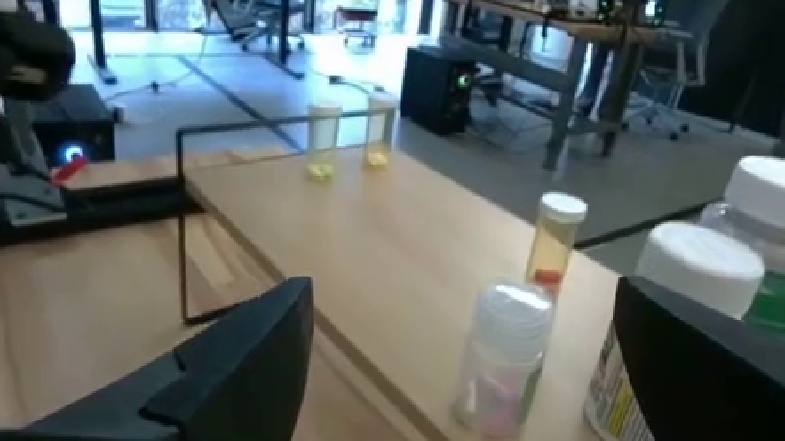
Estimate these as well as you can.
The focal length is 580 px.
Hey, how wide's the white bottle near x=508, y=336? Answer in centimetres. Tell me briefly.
3.3 centimetres wide.
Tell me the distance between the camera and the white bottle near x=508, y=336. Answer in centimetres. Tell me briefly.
Maybe 23.6 centimetres.
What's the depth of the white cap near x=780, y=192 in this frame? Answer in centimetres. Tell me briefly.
23.9 centimetres or so.
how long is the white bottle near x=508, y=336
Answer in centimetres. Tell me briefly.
6.7 centimetres, roughly.
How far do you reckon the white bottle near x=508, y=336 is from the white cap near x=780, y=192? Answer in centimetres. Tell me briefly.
About 12.8 centimetres apart.
